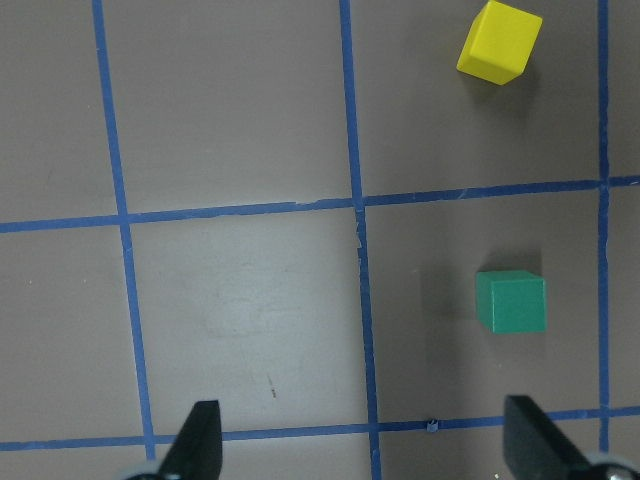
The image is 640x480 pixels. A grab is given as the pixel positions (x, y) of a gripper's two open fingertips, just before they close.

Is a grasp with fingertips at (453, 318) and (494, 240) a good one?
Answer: No

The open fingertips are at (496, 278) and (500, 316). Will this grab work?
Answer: No

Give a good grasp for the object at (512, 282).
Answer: [[479, 334], [522, 257]]

